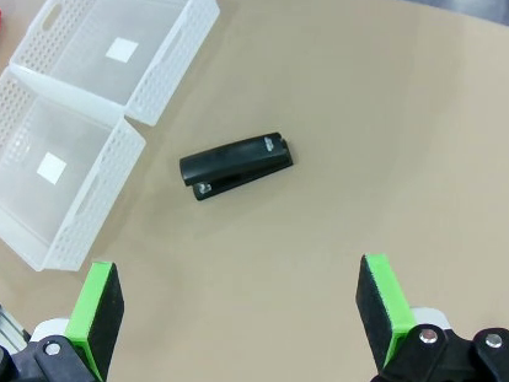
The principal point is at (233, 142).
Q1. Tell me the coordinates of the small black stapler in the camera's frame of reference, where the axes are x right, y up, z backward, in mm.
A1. (-8, -25, -464)

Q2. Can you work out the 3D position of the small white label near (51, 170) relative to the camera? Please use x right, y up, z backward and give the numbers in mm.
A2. (-268, -40, -618)

